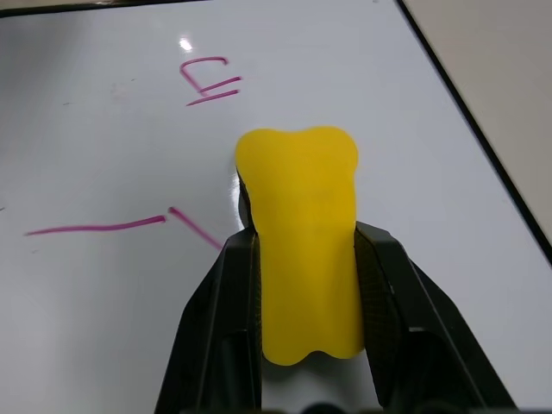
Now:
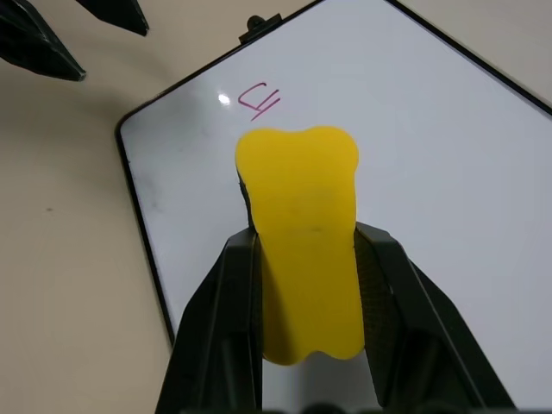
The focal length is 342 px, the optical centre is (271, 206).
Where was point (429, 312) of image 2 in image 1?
on the gripper
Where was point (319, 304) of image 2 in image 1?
moved
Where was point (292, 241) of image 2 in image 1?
moved
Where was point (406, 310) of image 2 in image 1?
on the gripper
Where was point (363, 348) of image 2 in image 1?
on the gripper
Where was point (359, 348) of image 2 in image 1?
on the gripper
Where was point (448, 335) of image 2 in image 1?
on the gripper
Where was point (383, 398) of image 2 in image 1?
on the gripper
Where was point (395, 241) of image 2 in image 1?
on the gripper
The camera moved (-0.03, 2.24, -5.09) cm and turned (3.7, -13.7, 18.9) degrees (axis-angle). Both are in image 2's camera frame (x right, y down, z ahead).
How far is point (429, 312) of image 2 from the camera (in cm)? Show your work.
In image 1: it moves with the camera, so can't triangulate
Estimated depth: about 6.5 cm
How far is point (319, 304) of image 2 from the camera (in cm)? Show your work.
In image 1: it moved, so can't triangulate
Estimated depth: about 9.0 cm
